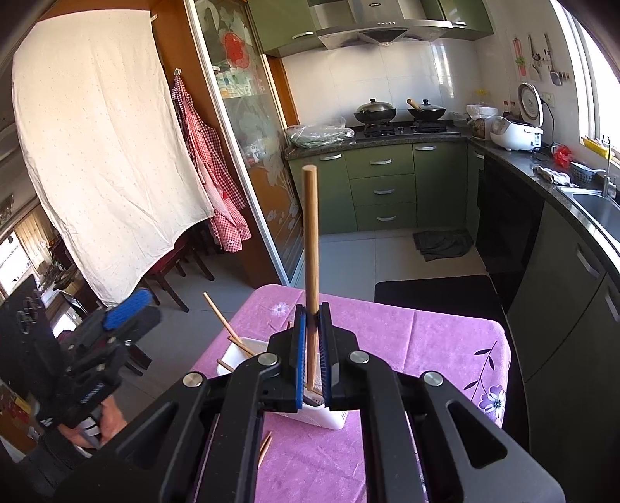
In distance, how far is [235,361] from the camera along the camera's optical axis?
272 mm

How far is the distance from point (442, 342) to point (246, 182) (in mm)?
1093

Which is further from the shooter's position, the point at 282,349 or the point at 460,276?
the point at 460,276

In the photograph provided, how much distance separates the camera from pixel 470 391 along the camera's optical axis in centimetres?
26.7

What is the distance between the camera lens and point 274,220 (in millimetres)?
1447

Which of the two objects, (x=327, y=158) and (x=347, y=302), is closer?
(x=347, y=302)

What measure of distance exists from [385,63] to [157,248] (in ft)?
6.77

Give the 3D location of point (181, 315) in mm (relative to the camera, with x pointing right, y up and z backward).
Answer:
(-1019, -485, -1694)

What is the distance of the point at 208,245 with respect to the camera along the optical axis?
7.735ft

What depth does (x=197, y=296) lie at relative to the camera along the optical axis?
1.84 meters

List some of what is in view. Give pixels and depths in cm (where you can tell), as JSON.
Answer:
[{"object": "wooden chopstick", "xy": [311, 240]}, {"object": "white sheet", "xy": [97, 135]}, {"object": "basket", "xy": [326, 417], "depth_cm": 23.0}]

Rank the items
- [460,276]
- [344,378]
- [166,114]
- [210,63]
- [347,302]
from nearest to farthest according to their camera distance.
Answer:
[344,378] → [347,302] → [210,63] → [166,114] → [460,276]

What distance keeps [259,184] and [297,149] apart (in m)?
0.51

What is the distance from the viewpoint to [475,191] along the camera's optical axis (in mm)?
1244

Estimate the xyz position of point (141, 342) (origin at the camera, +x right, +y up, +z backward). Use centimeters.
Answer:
(-137.9, -72.4, -153.3)

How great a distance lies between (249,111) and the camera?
3.943ft

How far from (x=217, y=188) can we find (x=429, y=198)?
1.39m

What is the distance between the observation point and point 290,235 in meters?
1.69
